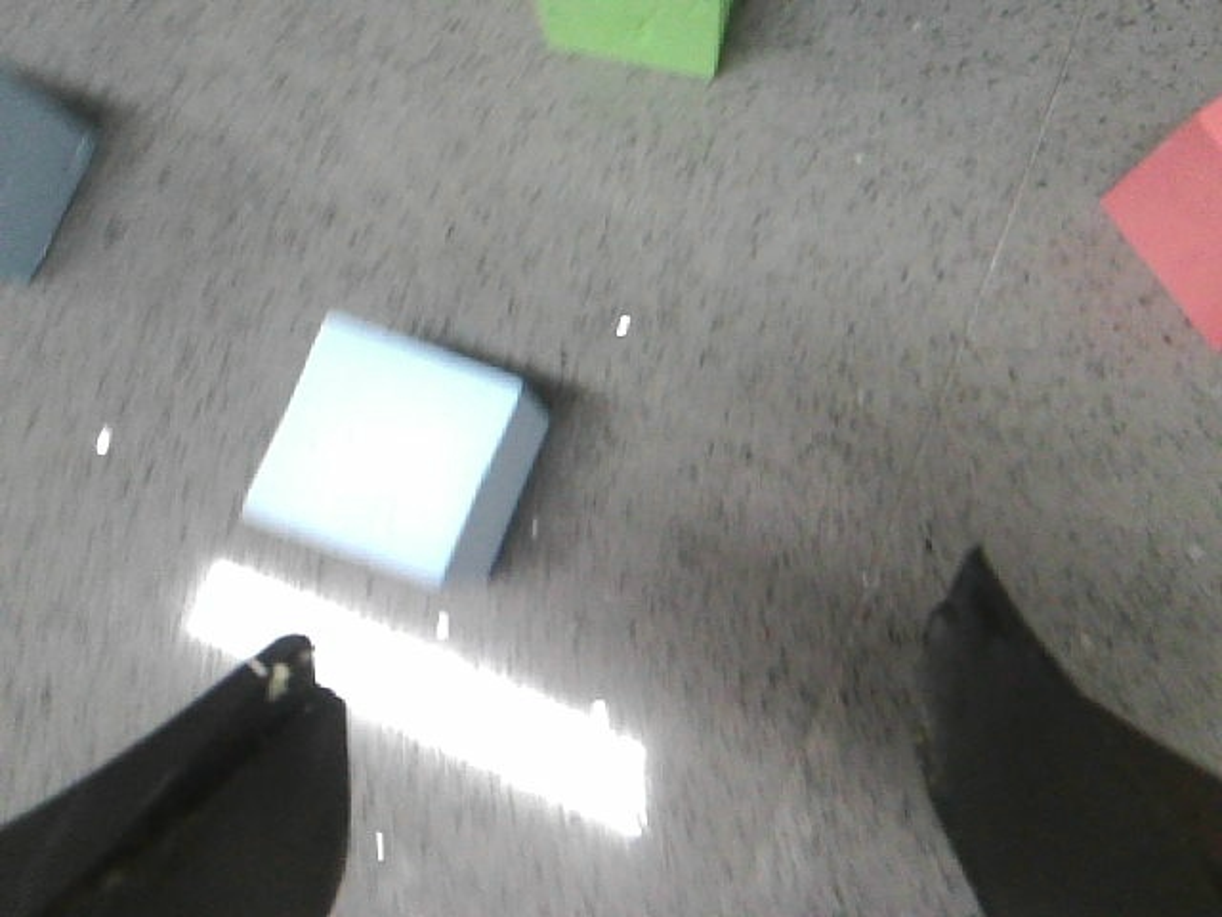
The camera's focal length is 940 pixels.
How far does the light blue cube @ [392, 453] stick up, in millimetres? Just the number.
61
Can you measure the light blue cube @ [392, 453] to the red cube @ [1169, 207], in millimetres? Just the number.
238
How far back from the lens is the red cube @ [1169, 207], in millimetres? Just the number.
282
